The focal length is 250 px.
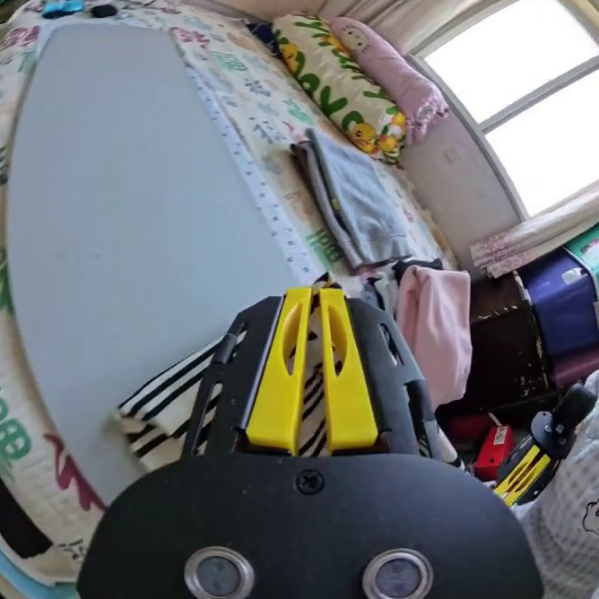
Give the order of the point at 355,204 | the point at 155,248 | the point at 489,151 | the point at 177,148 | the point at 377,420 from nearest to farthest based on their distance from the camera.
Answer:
the point at 377,420
the point at 155,248
the point at 177,148
the point at 355,204
the point at 489,151

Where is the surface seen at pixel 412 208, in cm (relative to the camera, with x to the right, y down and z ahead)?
(62.0, -50.2, 124.5)

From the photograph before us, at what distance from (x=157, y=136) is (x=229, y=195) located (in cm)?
19.6

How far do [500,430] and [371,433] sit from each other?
132.3 cm

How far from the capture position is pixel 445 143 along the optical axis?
4.126 feet

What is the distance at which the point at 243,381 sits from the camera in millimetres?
78

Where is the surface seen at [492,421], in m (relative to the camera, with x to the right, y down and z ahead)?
(1.005, 0.670, 0.994)

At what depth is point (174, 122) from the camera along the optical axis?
0.421 m

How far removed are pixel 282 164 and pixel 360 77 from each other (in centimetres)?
86.6

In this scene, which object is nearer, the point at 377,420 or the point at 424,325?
the point at 377,420

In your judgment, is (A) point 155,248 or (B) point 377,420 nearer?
(B) point 377,420

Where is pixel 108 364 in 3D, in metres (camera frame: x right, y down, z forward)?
(-0.222, 0.078, 0.241)

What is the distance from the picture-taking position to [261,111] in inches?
25.84

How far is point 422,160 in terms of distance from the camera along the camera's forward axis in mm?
1393

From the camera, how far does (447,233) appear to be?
1486 millimetres

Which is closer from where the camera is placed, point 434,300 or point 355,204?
point 434,300

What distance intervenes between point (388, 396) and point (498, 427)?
1344 mm

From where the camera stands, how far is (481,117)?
3.825ft

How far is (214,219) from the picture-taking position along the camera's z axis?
40.3 cm

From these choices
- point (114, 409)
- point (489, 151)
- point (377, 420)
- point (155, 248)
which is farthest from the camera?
point (489, 151)

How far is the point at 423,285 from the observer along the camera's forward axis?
1.612 ft

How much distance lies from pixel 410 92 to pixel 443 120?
522 millimetres

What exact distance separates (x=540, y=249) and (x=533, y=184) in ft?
1.913
